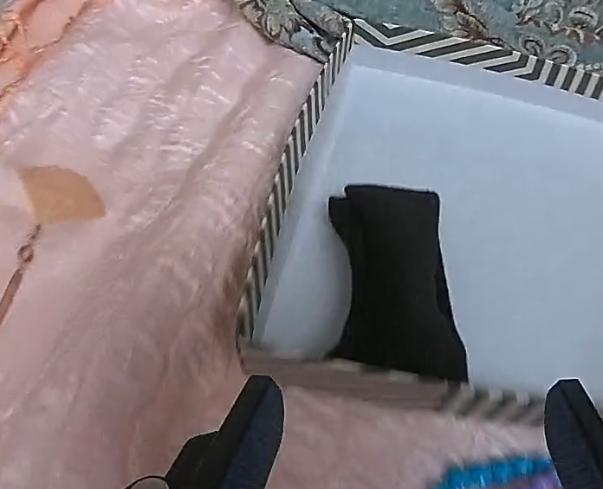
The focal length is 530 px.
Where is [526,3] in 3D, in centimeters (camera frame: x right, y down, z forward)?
(16.6, -19.1, 35.8)

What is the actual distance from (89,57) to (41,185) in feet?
0.363

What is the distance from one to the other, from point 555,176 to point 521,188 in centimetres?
2.8

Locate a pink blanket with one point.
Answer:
[29,434]

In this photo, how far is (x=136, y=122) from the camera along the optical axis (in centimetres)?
32.0

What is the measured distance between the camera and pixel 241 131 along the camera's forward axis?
0.937 feet

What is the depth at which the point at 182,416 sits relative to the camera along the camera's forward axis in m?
0.202

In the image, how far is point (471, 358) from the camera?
21.9cm

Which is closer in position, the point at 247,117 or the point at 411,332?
the point at 411,332

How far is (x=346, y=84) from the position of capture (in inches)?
12.90

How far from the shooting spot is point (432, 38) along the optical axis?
0.314 meters

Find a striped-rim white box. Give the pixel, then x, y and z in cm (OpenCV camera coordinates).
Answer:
[558,79], at (16.2, -11.0, 30.6)

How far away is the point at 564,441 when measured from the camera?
88 millimetres

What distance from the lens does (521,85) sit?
317 millimetres

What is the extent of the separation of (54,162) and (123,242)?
87mm

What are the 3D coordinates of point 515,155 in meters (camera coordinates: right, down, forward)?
(0.126, -0.054, 0.296)

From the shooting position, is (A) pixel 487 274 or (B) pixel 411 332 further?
(A) pixel 487 274

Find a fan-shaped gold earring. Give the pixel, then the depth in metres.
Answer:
[60, 196], 0.285 metres

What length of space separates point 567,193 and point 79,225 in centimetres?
27.3

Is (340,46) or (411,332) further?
(340,46)
